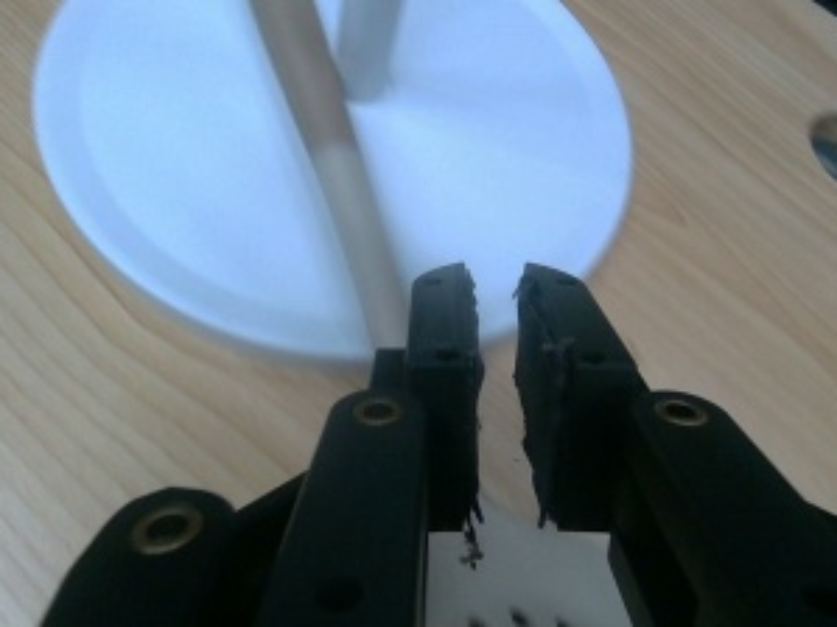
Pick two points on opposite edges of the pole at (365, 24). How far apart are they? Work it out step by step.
Actual span ≈ 1.8 cm
Edge pixels: (339, 18), (397, 31)
Span in the image = √((397 - 339)² + (31 - 18)²) = 59 px
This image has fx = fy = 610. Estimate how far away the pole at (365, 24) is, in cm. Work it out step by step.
Distance = focal length × actual span / span in the image = 610 × 1.8 / 59 = 18.6 cm
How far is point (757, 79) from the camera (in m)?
0.282
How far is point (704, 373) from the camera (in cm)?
20.6
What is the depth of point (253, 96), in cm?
20.9
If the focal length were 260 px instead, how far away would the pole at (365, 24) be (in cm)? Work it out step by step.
Distance = focal length × actual span / span in the image = 260 × 1.8 / 59 = 7.9 cm
